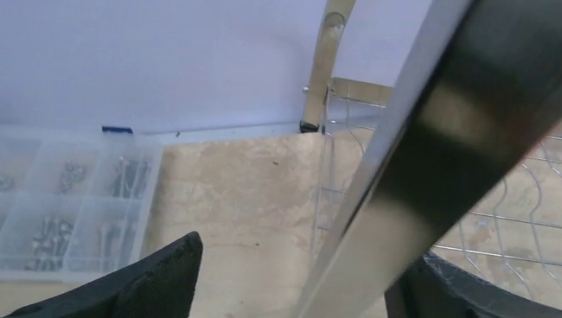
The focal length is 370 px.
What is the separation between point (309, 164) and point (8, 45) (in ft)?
0.935

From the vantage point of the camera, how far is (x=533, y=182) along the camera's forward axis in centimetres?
42.1

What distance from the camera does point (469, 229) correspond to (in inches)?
14.95

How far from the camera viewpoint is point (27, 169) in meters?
0.340

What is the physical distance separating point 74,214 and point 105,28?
156mm

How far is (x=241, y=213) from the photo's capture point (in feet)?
1.220

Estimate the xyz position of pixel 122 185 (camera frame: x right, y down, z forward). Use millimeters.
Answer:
(-138, 24, 339)

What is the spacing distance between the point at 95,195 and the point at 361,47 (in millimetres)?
288

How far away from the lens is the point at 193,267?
14.3cm

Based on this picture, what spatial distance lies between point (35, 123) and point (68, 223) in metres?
0.145

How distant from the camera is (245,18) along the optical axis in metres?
0.337

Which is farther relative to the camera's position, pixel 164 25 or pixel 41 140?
pixel 41 140

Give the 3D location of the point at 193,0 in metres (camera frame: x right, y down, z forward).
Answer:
(-0.071, -0.130, 0.317)

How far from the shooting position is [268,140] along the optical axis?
1.391 feet

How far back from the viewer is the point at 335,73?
406 millimetres

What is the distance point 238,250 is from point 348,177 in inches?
5.64

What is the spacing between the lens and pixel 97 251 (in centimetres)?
30.3

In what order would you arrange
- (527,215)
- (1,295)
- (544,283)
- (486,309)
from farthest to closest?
(527,215), (544,283), (1,295), (486,309)

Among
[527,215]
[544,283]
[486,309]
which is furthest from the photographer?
[527,215]

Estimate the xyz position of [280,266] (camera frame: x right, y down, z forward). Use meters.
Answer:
(0.000, 0.100, 0.344)

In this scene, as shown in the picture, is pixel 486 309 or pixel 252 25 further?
pixel 252 25

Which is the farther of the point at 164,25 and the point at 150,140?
the point at 150,140

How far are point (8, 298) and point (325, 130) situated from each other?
1.090 ft
